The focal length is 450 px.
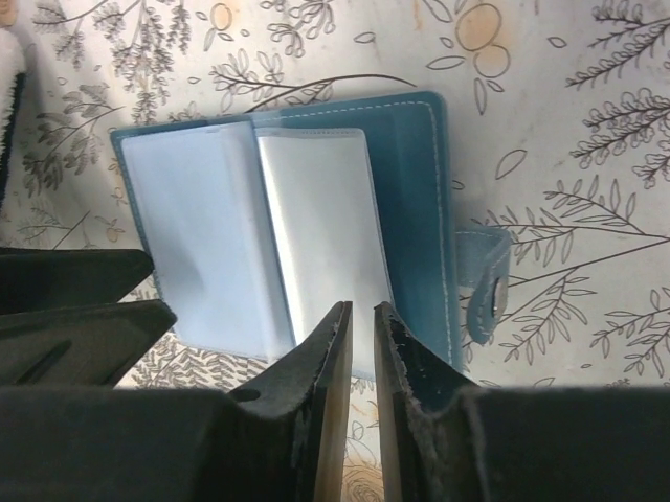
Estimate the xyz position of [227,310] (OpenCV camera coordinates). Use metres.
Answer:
(-0.046, 0.026, 0.200)

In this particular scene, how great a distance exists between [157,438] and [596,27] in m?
0.131

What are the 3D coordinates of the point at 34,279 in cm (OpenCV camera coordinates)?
(-12.9, 1.3, 20.2)

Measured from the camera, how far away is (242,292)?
0.192 m

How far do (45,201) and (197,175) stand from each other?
0.143 meters

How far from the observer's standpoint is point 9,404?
0.034m

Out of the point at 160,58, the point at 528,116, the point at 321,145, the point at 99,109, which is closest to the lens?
the point at 528,116

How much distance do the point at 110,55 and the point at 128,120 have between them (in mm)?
27

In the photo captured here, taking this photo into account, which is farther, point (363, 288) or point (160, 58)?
point (160, 58)

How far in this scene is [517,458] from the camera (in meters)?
0.029

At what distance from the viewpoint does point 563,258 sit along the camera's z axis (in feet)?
0.434

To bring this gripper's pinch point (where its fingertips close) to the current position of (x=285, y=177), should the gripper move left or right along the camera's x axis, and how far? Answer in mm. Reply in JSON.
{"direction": "left", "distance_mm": 26}

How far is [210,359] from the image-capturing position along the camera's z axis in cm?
24.1

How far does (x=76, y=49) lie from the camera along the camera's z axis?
212 mm

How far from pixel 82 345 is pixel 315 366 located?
0.116m

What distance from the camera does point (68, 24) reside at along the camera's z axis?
20.9 cm

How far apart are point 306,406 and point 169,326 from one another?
12.9 cm

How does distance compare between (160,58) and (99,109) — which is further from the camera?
(99,109)

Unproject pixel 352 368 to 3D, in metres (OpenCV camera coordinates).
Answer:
(0.007, 0.047, 0.178)

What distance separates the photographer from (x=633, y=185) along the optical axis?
4.58 inches

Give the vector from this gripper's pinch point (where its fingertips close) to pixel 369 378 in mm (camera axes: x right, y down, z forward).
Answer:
(5, 31, 30)

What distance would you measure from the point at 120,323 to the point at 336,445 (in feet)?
0.358

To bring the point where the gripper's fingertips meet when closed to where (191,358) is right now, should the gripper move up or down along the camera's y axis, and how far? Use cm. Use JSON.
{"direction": "down", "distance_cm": 3.8}

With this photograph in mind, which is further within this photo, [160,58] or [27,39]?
[27,39]

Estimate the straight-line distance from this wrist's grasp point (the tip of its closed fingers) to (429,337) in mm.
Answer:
28

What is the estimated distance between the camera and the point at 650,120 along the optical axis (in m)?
0.110

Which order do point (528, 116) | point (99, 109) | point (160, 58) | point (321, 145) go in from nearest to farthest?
point (528, 116), point (321, 145), point (160, 58), point (99, 109)
